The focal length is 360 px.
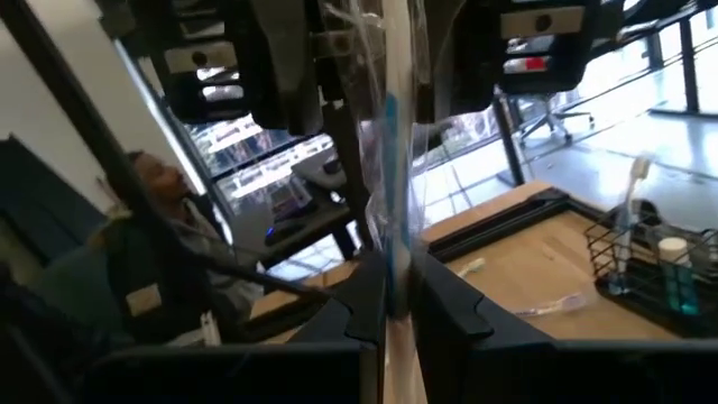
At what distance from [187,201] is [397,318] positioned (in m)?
1.40

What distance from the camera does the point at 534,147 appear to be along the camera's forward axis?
345.5 cm

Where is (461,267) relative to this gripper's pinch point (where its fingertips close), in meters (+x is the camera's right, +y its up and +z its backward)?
(0.174, -0.108, -0.591)

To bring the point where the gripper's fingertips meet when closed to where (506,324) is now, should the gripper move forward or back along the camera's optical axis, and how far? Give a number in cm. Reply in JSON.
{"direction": "back", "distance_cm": 4.6}

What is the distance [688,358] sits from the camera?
3.5 cm

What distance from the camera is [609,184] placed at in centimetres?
236.8

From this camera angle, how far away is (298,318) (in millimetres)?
749

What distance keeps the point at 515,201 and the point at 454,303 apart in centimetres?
82.2

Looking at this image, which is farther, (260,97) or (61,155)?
(61,155)

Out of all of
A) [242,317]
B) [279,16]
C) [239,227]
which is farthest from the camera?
[239,227]

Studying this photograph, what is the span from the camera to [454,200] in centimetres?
308.4

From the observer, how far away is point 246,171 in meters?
3.78

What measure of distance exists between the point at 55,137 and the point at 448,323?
389.3 centimetres

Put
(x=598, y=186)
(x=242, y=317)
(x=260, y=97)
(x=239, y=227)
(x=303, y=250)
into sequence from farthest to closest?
(x=598, y=186), (x=239, y=227), (x=303, y=250), (x=242, y=317), (x=260, y=97)

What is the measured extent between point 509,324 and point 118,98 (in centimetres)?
397.5

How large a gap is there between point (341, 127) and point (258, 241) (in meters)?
0.63

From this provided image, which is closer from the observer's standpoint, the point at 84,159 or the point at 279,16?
the point at 279,16

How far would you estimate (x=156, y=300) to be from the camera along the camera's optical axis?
2.405 ft

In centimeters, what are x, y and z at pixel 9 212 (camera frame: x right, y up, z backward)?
(-205.2, -6.2, -206.9)

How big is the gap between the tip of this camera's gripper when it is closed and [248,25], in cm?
10.4

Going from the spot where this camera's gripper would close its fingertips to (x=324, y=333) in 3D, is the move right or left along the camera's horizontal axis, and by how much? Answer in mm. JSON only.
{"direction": "left", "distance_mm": 17}

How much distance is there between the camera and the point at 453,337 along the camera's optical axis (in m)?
0.06

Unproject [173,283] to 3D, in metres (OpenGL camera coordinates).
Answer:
(-0.358, -0.151, -0.671)

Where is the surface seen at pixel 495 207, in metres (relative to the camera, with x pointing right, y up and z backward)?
(0.302, -0.012, -0.846)

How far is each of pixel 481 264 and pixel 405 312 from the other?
2.034 ft

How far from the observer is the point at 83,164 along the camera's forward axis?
3122 millimetres
